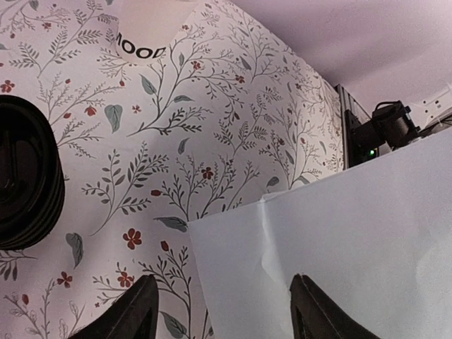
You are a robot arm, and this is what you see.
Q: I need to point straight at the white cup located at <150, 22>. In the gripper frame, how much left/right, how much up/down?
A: The gripper should go 7.5 cm to the left and 12.9 cm up.
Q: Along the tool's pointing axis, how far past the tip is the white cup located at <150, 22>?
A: Close to 18.5 cm.
